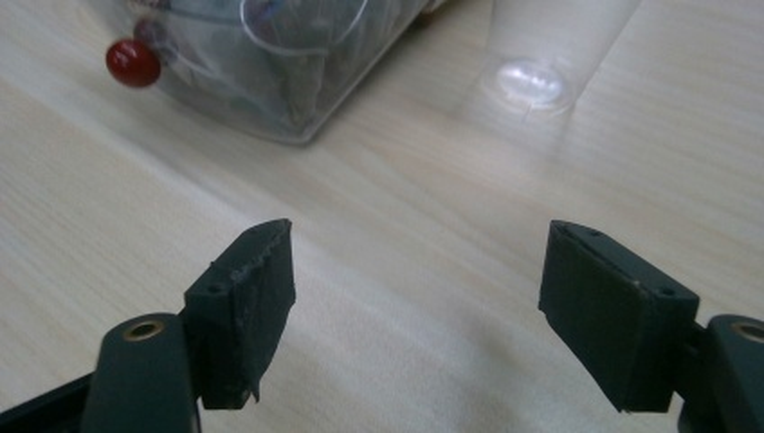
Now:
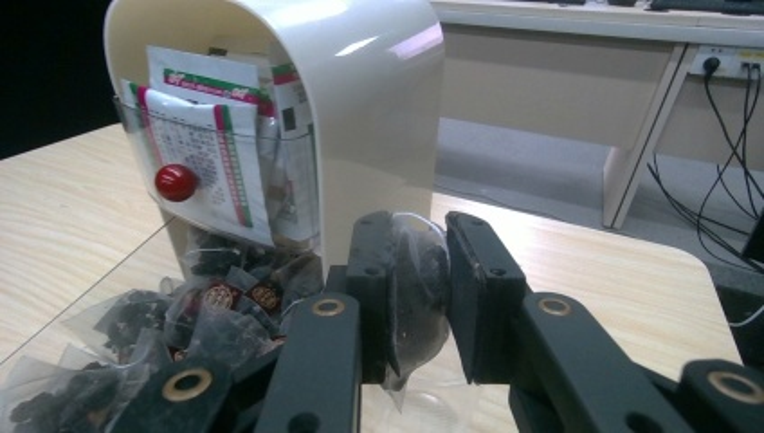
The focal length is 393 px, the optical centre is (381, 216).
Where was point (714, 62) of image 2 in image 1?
out of view
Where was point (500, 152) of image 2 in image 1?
out of view
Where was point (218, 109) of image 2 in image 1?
out of view
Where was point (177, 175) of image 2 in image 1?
moved
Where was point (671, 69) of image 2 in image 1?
out of view
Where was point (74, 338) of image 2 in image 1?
out of view
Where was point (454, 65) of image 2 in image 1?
out of view
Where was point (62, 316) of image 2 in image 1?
out of view
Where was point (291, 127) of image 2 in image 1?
out of view
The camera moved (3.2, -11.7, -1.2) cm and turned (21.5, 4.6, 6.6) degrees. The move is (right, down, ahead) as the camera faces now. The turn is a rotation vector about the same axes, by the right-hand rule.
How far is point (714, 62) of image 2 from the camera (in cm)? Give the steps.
Match in image 1: out of view, so can't triangulate
Depth ~ 112.8 cm
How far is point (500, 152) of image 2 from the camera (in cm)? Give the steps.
Match in image 1: out of view, so can't triangulate
Depth ~ 196.2 cm
